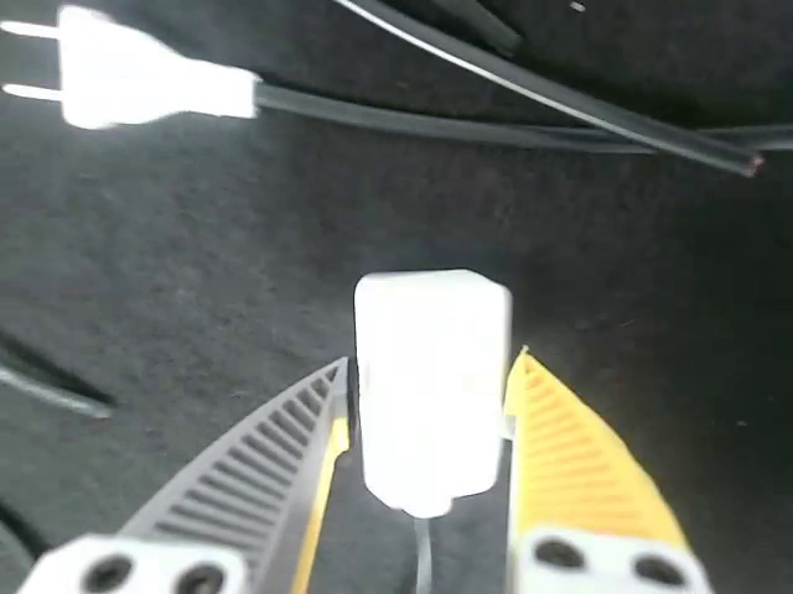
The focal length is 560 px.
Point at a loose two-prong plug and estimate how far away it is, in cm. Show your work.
Pixel: (138, 81)
Endpoints: (104, 129), (143, 32)
Size in pixels = √((143 − 104)² + (129 − 32)²) = 105 px
Physical size ≈ 2.5 cm
Depth = focal length × physical size / size in pixels = 560 × 2.5 / 105 = 13.3 cm
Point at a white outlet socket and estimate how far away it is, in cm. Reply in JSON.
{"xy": [433, 385], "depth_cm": 11.8}
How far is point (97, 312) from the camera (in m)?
0.155
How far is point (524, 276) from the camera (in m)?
0.135
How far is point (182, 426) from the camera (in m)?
0.161
